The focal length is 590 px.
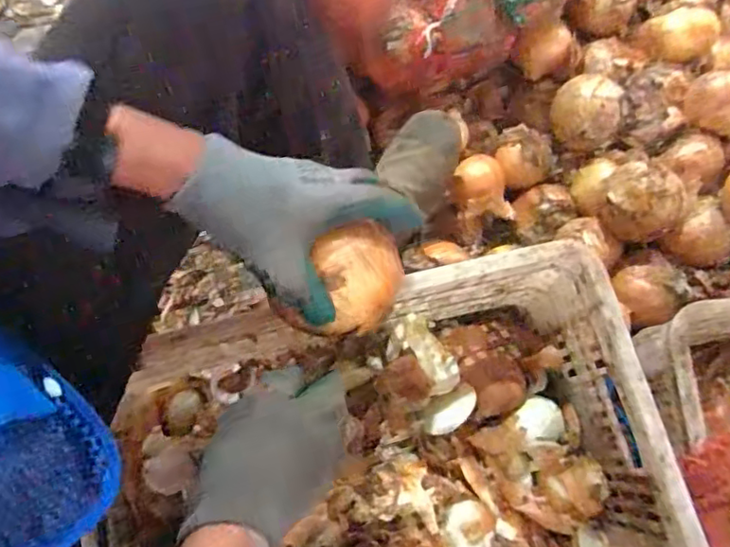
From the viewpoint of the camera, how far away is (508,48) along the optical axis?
81.2 cm

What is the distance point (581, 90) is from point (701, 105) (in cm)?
14.5

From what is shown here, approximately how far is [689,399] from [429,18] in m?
0.52

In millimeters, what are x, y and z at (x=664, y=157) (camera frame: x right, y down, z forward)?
(372, -144, 727)

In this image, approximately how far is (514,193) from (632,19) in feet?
0.96

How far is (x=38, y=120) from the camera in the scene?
35.8cm

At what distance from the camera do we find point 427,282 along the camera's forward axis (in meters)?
0.56

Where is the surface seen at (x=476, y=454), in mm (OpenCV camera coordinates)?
(123, 200, 649)

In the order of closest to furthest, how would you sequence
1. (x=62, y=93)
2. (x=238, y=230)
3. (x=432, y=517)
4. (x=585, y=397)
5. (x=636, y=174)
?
(x=62, y=93)
(x=238, y=230)
(x=432, y=517)
(x=585, y=397)
(x=636, y=174)

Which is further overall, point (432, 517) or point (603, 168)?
point (603, 168)

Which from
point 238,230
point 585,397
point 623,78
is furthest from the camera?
point 623,78

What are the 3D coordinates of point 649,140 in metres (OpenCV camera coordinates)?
(0.361, -0.168, 0.741)

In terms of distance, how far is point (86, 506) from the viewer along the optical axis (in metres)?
0.35

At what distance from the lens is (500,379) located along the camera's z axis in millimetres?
655

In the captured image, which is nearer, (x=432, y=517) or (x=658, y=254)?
(x=432, y=517)

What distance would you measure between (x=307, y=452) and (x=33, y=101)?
0.27 metres

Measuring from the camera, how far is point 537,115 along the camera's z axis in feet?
2.84

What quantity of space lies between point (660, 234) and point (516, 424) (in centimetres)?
29.7

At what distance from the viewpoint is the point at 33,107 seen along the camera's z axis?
0.35 meters

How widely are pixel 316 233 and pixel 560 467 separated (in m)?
0.38

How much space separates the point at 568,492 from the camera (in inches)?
24.34

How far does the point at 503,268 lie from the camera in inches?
22.37

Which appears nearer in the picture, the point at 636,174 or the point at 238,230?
the point at 238,230
